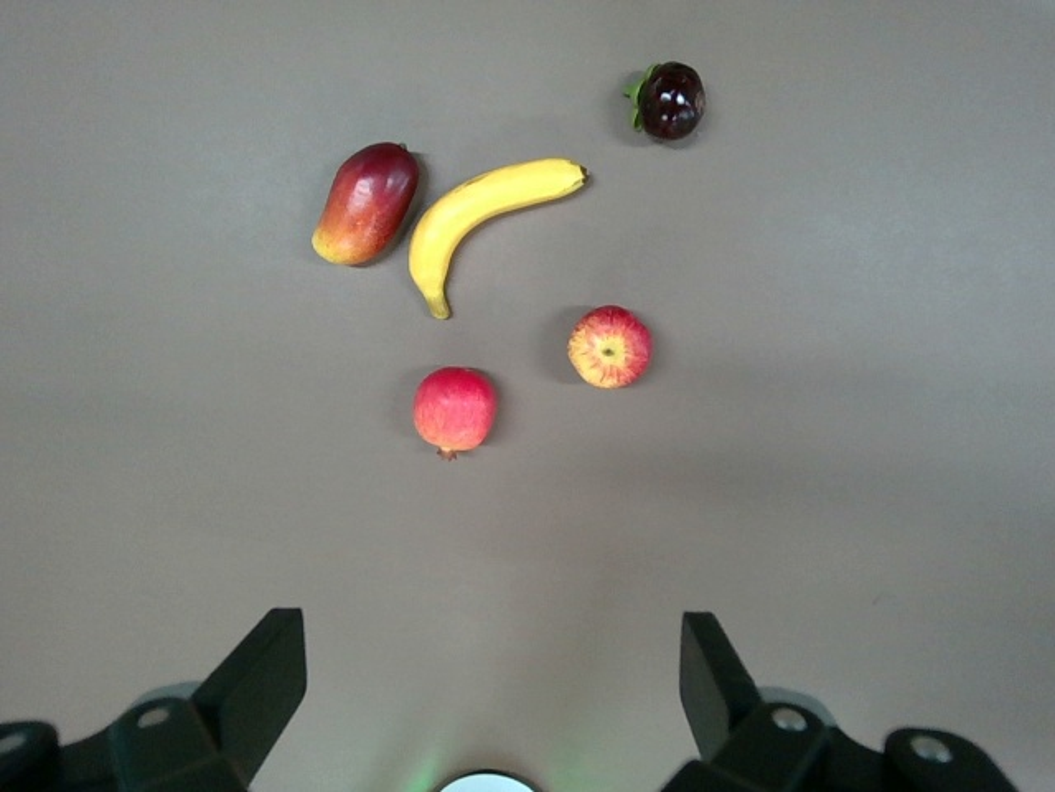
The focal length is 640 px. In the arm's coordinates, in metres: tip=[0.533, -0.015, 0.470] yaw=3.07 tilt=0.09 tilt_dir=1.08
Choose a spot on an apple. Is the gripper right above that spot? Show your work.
Apple: at (610, 345)
Going straight down, the gripper lands at: (539, 386)
Gap right in the image ≈ 0.065 m
Gap up in the image ≈ 0.044 m
Image right, in the arm's axes = (cos(yaw), sin(yaw)) = (cos(3.07), sin(3.07)) = (-0.997, 0.072)
Image up, in the arm's axes = (-sin(yaw), cos(yaw)) = (-0.072, -0.997)
Move = gap right × image right + gap up × image up = 0.065 × (-0.997, 0.072) + 0.044 × (-0.072, -0.997) = (-0.068, -0.039) m
Target = tip + move = (0.533, -0.015) + (-0.068, -0.039) = (0.465, -0.054) m
Length of the move = √((-0.068)² + (-0.039)²) = 0.078 m
Lined up (within 0.02 m)? 0.078 ≥ 0.02, so no
